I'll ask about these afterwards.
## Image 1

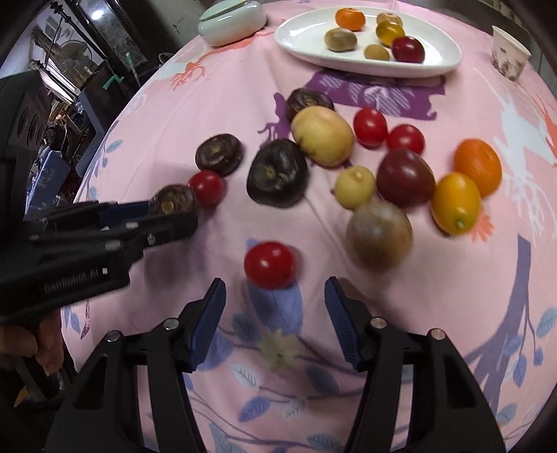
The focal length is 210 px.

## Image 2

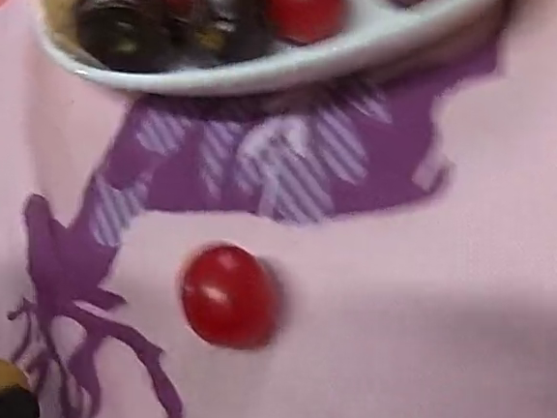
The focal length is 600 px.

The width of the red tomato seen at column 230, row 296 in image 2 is 29 mm.
